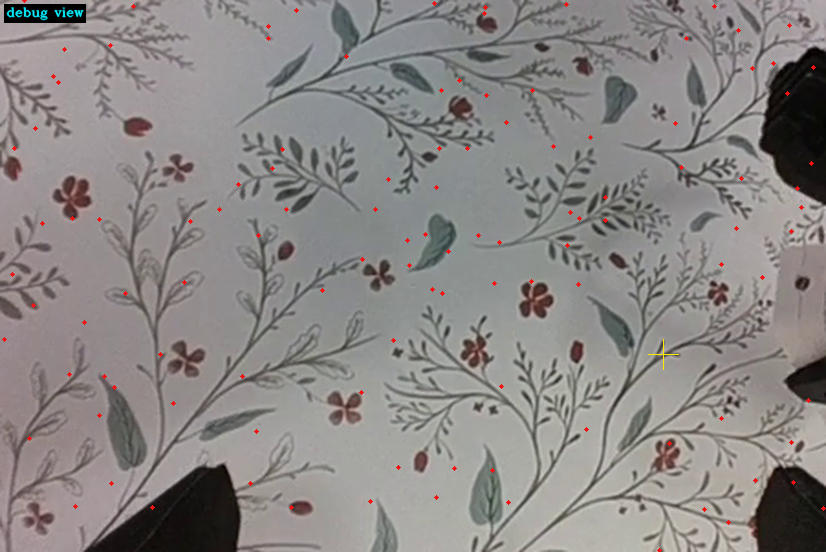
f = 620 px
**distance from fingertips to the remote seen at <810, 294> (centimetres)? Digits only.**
14.5

